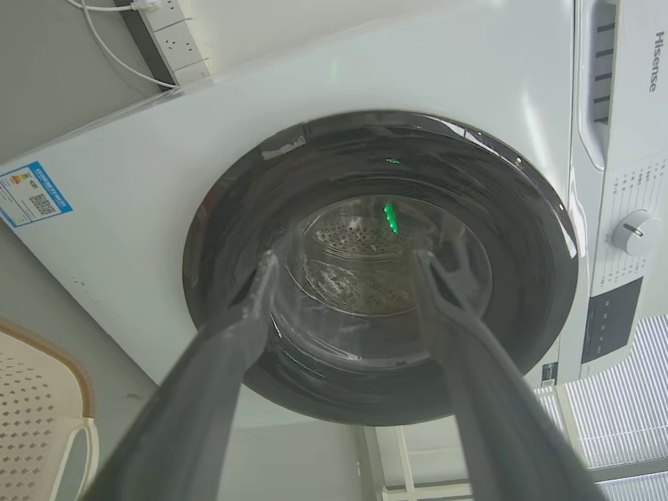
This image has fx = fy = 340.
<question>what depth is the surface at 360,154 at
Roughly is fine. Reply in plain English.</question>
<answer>Relative to the camera, the surface at 360,154 sits at a depth of 34 cm.</answer>
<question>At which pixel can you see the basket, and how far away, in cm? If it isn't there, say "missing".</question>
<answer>12,390, 40 cm</answer>
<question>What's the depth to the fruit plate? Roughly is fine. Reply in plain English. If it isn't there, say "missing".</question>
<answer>missing</answer>
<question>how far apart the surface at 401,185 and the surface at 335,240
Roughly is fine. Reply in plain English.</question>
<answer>The surface at 335,240 lies at a distance from the surface at 401,185 of about 14 cm.</answer>
